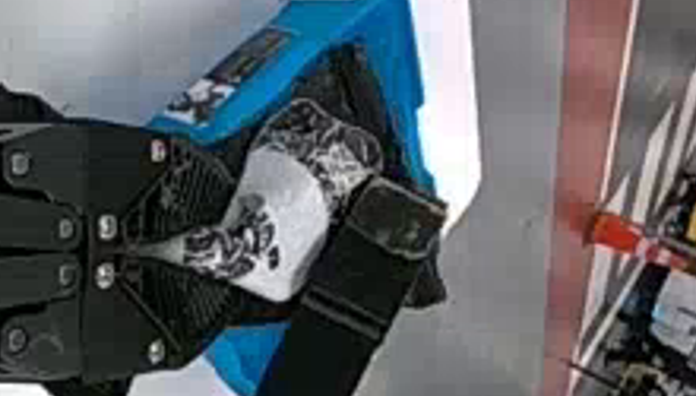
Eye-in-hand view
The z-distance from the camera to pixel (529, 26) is 2.8 m.
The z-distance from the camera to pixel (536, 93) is 3.1 m.
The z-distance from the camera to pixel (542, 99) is 3.2 m.
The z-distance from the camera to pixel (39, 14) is 0.4 m.
